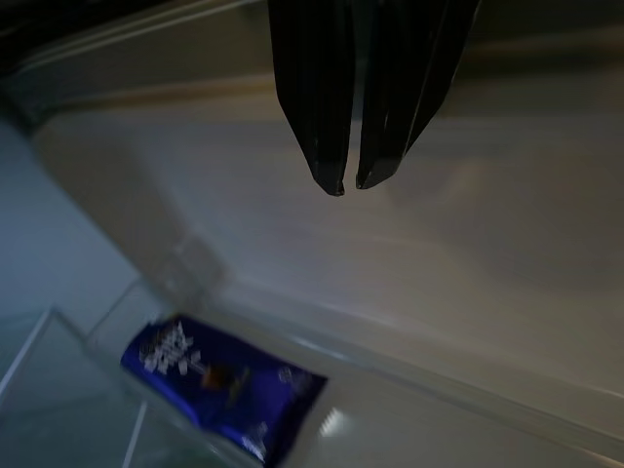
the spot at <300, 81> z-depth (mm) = 71
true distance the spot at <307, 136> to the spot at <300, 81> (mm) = 13
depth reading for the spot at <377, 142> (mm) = 80
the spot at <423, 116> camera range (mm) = 75
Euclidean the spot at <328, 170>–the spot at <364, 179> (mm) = 9
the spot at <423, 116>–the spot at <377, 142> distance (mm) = 10
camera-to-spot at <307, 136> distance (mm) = 81
